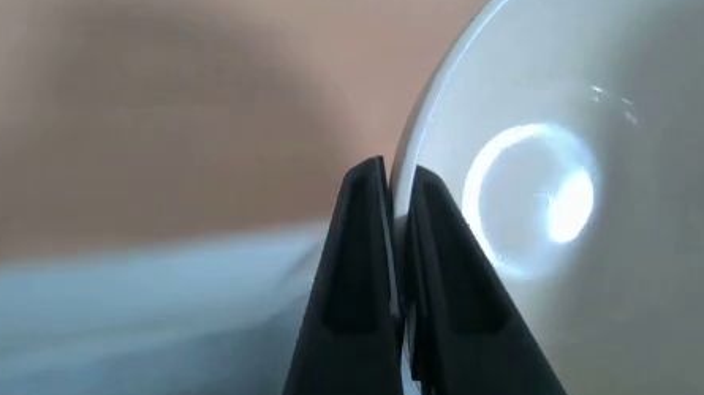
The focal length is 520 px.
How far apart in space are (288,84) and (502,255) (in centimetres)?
15.0

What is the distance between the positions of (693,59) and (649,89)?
14mm

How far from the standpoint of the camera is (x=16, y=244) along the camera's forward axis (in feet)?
0.61

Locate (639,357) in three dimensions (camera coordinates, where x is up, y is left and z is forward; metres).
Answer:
(-0.051, -0.091, 0.159)

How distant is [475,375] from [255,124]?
0.651ft

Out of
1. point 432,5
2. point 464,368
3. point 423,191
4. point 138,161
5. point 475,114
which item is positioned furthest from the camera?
point 432,5

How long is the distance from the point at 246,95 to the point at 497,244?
146 millimetres

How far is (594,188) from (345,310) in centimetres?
12.6

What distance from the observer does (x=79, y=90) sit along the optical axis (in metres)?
0.22

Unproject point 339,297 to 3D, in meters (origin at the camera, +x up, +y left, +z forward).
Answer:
(-0.016, 0.002, 0.084)

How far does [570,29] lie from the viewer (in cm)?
14.1

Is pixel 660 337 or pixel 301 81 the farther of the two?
pixel 301 81

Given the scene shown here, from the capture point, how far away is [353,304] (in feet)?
0.27

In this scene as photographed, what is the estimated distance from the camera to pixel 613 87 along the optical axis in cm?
16.2

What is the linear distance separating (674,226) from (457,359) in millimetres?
134

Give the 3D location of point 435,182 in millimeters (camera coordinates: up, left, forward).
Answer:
(3, -18, 107)

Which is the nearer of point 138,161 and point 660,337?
point 660,337

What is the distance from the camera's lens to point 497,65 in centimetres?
14.0

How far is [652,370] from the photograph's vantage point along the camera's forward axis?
15.6cm

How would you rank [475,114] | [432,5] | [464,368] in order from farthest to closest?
[432,5]
[475,114]
[464,368]

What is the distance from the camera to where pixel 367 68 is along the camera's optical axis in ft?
0.96

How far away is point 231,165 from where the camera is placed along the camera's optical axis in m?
0.23

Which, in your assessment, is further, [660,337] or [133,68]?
[133,68]
